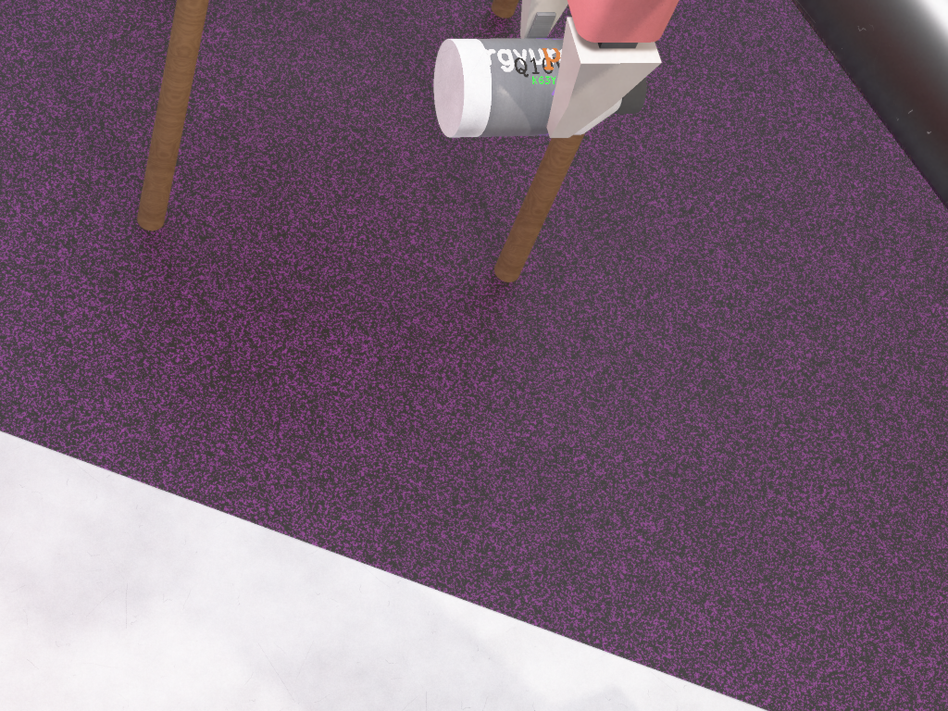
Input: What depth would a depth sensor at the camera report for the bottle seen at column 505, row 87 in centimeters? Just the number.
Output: 104.0
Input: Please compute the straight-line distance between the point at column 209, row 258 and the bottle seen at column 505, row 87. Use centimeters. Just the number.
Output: 105.8
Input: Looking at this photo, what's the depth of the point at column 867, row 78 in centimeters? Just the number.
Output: 76.1
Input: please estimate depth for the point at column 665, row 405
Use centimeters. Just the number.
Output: 209.9
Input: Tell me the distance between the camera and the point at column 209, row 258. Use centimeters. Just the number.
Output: 205.8
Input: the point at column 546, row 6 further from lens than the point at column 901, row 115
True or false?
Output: true
